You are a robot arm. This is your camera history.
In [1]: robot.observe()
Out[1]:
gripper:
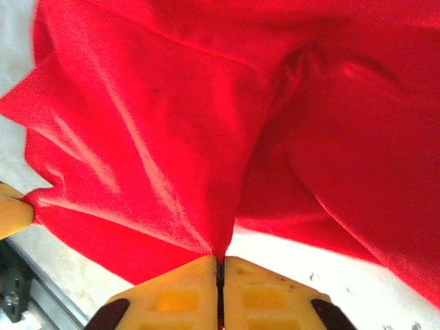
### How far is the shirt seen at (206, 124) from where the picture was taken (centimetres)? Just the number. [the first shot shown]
14.5

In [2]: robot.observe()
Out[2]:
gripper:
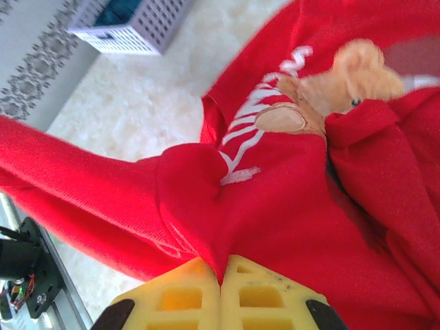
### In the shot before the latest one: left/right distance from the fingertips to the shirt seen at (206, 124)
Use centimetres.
left: 0.8

